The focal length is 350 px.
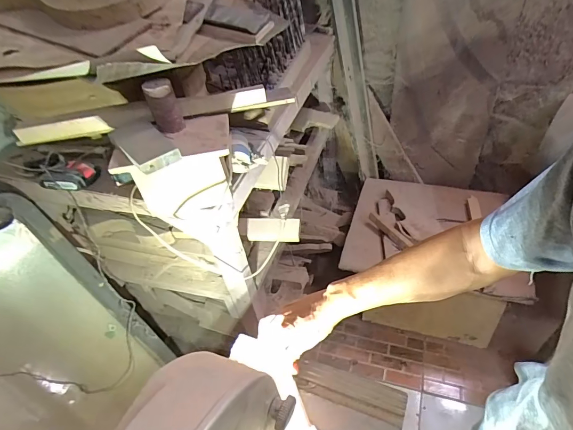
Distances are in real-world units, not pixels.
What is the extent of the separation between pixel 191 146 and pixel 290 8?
707mm

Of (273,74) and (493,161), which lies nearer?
(273,74)

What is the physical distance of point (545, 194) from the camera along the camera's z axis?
1.008 feet

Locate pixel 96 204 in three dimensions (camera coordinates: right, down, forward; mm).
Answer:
(-422, -23, 843)

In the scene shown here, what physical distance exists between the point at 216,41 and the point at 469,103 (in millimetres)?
1120

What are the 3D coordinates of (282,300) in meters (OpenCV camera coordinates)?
(-0.008, 0.278, 1.160)

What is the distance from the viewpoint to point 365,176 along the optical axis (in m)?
1.65

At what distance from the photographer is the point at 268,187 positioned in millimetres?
1011

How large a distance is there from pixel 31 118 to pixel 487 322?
1.54 meters

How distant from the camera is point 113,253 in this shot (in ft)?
3.60

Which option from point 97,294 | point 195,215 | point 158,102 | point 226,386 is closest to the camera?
point 226,386

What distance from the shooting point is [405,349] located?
1.32 m

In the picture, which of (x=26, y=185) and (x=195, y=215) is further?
(x=26, y=185)

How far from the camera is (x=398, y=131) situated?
155.1 centimetres

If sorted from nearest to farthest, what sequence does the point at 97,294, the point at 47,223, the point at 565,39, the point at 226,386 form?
the point at 226,386, the point at 47,223, the point at 97,294, the point at 565,39

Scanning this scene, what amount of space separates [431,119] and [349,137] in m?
0.37

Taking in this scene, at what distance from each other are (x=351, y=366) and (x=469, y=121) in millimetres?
1097

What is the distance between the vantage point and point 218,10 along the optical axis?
2.292 feet

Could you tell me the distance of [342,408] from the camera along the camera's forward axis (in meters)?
0.54

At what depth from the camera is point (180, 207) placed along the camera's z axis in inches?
27.45

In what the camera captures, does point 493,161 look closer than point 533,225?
No

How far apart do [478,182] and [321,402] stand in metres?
1.42

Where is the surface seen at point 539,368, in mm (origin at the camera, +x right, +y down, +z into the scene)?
(328, 199, 427)
